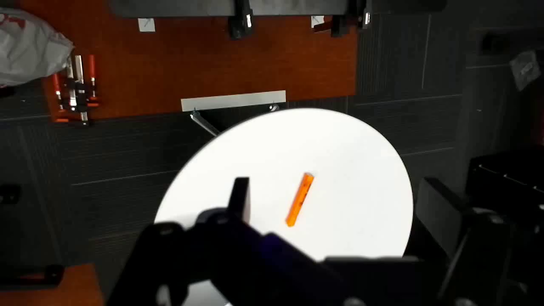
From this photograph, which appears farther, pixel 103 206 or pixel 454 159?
pixel 454 159

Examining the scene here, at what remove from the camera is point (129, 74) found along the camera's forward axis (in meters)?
1.150

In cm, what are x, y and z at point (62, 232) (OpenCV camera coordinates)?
(-85.5, 31.7, 126.0)

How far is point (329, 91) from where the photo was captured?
4.569 ft

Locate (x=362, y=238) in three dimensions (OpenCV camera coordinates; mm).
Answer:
(209, 199, 737)

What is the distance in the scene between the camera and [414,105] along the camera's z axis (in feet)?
5.086

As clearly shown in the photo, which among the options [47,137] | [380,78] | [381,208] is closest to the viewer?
[381,208]

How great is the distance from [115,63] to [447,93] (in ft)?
4.999

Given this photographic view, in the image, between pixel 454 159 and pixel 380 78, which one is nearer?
pixel 380 78

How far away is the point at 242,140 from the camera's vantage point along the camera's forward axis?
1.901 feet

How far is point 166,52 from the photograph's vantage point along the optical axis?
1.161 metres

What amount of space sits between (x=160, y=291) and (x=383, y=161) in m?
0.660

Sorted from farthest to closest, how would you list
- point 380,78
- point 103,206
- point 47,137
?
point 380,78, point 103,206, point 47,137

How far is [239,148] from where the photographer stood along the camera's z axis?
0.583 m

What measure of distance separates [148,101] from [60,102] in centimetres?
28.9

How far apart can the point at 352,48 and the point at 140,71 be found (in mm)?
874

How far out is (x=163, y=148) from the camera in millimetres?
1266

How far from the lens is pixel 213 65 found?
1222mm

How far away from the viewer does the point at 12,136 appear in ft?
3.652

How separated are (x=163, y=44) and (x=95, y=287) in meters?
1.061

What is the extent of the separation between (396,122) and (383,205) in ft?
3.083

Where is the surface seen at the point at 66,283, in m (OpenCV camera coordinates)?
(-0.868, 0.543, 1.307)
